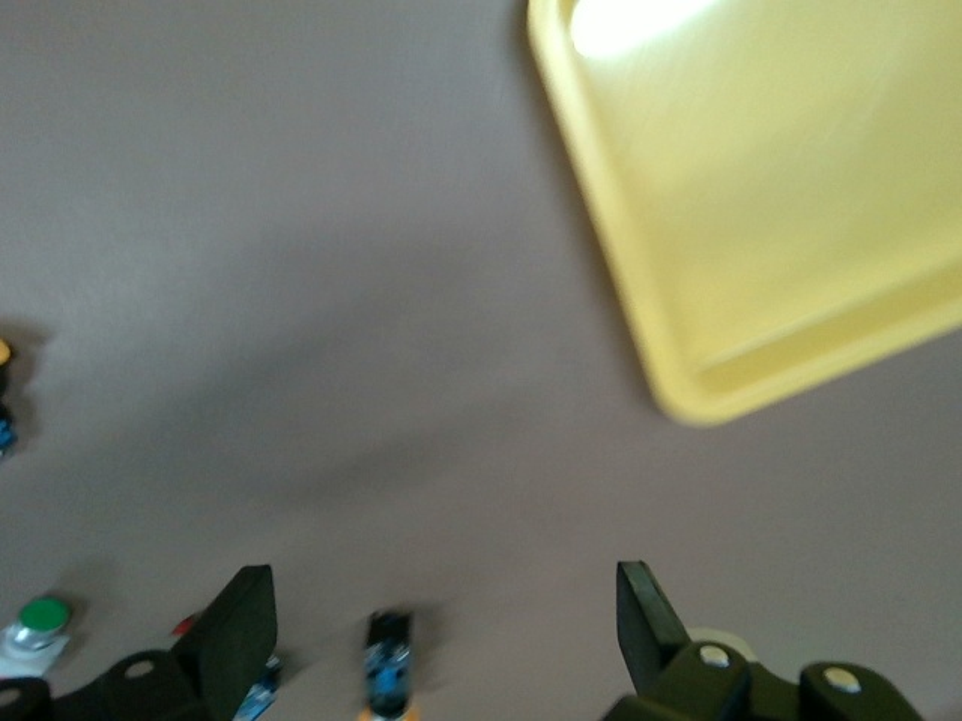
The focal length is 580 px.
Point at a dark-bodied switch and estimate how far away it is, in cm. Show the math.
Pixel: (387, 669)
Opposite edges: (364, 665), (411, 665)
Span in the image = 411 - 364 = 47 px
True span ≈ 3.0 cm
Depth = focal length × true span / span in the image = 580 × 3.0 / 47 = 37.0 cm
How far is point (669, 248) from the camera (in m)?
0.33
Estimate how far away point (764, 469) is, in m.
0.39
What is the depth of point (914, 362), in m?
0.36
